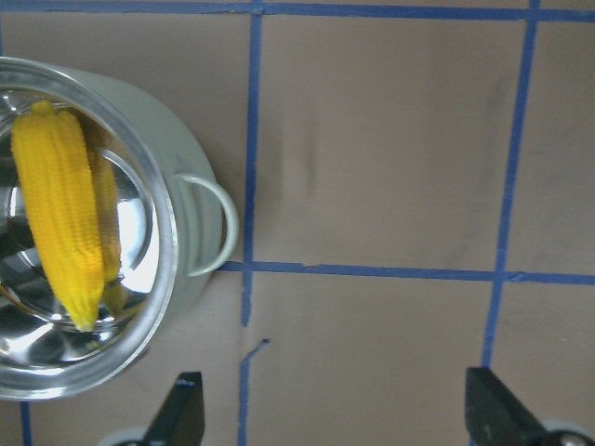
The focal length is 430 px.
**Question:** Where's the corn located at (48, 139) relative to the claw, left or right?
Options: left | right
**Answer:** left

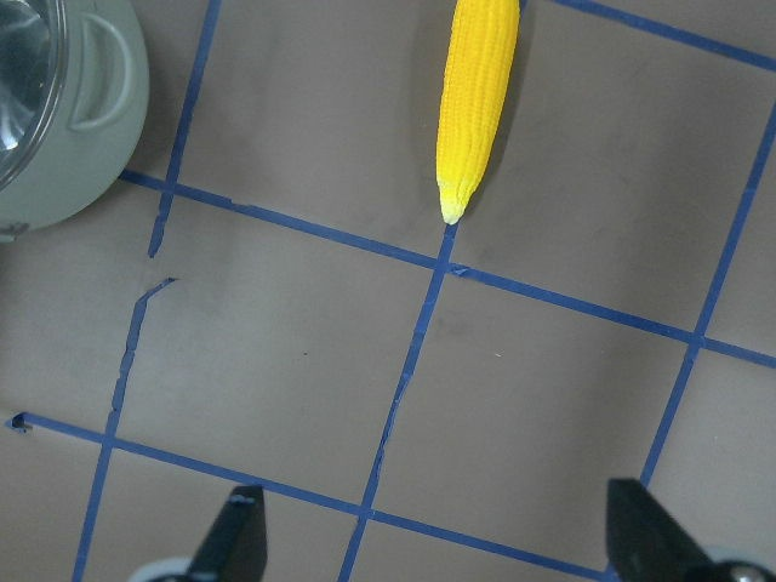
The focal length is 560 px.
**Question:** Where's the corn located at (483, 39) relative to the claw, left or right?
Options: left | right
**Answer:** right

